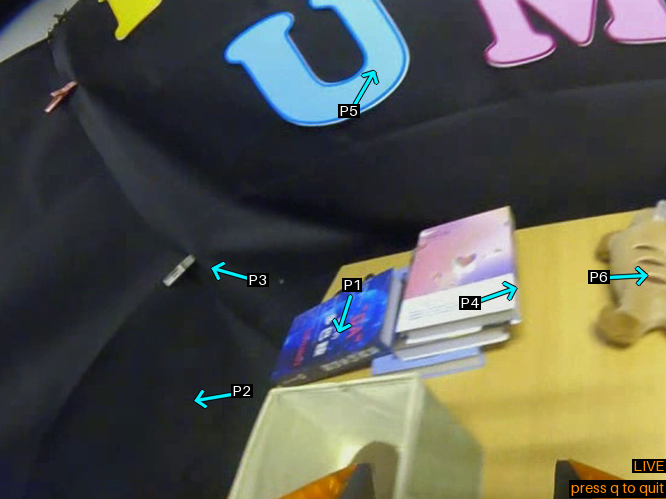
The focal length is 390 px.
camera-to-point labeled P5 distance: 661 mm
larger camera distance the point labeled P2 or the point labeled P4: The point labeled P2
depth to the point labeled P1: 636 mm
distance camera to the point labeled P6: 360 mm
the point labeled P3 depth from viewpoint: 1140 mm
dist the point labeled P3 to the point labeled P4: 906 mm
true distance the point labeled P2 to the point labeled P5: 969 mm
